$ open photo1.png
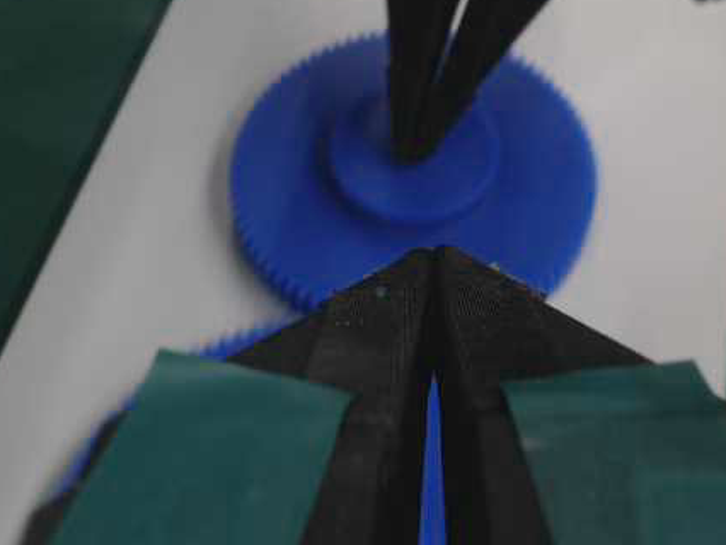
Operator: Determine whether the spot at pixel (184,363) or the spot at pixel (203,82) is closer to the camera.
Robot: spot at pixel (184,363)
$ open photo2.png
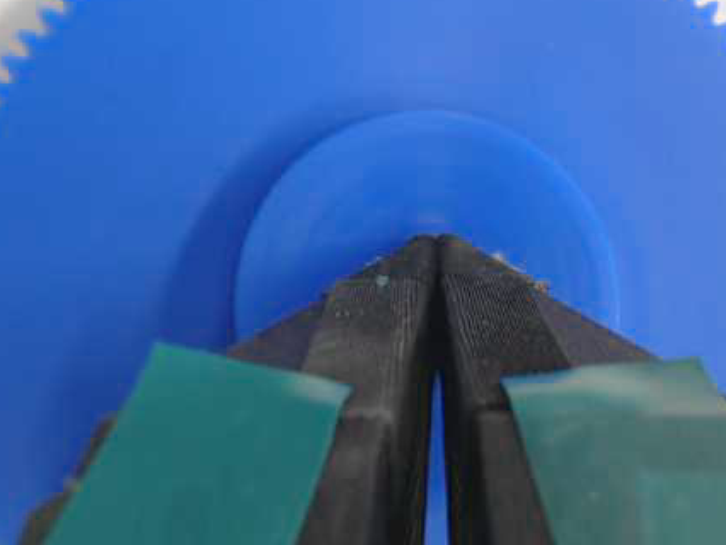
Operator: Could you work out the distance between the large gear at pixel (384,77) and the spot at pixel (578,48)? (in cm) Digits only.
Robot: 3.0
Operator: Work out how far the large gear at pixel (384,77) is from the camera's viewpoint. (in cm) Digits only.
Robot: 16.3
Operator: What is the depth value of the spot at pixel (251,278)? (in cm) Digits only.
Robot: 16.0
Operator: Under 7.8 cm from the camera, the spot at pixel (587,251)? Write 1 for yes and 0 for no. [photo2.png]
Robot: 0
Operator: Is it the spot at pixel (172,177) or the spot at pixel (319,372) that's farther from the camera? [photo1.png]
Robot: spot at pixel (172,177)
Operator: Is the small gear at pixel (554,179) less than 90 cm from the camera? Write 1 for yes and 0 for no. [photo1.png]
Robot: 1
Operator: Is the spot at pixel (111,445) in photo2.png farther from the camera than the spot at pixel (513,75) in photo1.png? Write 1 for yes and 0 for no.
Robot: 0
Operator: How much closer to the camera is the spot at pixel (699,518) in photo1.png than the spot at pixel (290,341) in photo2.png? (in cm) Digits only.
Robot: 3.5
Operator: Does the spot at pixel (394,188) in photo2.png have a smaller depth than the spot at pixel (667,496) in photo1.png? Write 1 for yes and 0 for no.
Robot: 0
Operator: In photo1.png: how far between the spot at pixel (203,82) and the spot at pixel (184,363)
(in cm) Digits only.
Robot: 31.7
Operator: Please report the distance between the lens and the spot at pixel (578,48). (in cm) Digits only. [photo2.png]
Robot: 14.8
